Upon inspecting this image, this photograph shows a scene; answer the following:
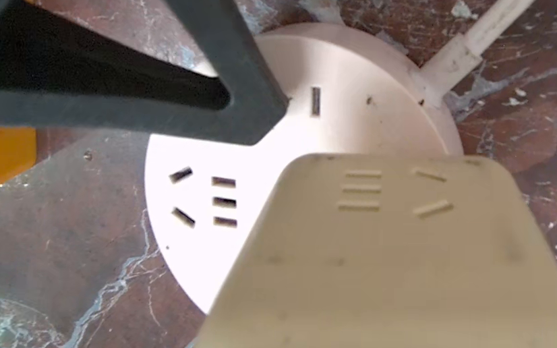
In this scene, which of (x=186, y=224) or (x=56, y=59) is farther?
(x=186, y=224)

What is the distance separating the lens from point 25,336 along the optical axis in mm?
271

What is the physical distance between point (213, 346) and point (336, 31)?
0.304ft

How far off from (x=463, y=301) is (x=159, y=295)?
186 millimetres

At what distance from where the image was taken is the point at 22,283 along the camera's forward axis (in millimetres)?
254

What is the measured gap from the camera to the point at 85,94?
0.105 meters

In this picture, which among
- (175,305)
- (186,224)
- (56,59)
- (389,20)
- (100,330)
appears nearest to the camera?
(56,59)

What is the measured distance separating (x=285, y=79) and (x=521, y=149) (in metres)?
0.083

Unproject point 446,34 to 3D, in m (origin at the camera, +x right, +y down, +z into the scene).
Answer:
(0.054, -0.042, 0.135)

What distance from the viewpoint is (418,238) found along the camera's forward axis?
0.248 ft

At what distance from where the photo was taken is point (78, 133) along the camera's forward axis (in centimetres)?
20.4

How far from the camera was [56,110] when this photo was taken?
0.342ft

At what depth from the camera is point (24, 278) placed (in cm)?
25.3

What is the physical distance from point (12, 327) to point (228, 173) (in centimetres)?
17.6

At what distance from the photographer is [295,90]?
0.427 feet

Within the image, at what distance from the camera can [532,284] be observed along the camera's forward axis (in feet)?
0.206

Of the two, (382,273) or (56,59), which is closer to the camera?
(382,273)

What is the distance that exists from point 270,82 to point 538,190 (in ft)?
0.335

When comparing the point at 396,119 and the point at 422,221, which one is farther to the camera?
the point at 396,119

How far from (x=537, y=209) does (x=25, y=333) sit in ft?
0.805

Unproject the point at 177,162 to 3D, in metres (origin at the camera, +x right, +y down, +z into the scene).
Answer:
(-0.029, -0.005, 0.153)

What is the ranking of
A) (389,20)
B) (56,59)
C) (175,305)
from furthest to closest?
(175,305) > (389,20) > (56,59)

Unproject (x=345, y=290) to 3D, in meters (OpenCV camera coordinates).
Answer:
(0.010, 0.015, 0.068)
